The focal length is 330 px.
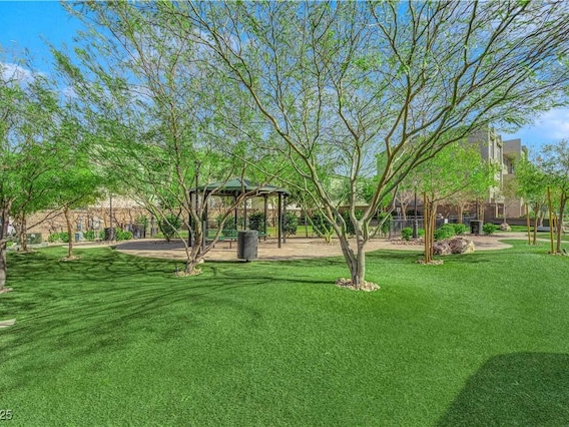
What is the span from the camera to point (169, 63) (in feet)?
24.8

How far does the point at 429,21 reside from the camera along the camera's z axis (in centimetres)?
487

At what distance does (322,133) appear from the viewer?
9320 millimetres

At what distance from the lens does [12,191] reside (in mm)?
7596

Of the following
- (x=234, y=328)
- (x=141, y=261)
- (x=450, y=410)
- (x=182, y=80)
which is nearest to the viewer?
(x=450, y=410)

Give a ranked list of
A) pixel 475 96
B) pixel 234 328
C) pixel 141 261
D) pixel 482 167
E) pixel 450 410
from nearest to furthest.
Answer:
1. pixel 450 410
2. pixel 234 328
3. pixel 475 96
4. pixel 141 261
5. pixel 482 167

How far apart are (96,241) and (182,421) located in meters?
20.7

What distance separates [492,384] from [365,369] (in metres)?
1.37

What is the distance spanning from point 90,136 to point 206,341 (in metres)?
5.87

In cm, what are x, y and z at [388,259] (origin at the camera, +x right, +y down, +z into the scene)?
(366, 162, 1168)

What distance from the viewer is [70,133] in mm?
7397

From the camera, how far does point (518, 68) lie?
511 cm

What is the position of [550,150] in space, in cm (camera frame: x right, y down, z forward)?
(1002, -236, 1259)

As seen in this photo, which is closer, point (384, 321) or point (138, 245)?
point (384, 321)

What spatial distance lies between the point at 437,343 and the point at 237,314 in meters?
2.93

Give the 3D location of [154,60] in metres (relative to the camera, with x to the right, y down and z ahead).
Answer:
(-3.01, -3.53, 7.49)

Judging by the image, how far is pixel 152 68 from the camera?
7527 millimetres

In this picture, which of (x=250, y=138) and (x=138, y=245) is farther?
(x=138, y=245)

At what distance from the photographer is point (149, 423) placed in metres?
2.92

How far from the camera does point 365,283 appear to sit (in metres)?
6.83

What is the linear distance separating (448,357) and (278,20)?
580 centimetres

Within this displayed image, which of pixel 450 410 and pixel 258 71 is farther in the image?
pixel 258 71

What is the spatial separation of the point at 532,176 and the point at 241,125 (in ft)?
38.4
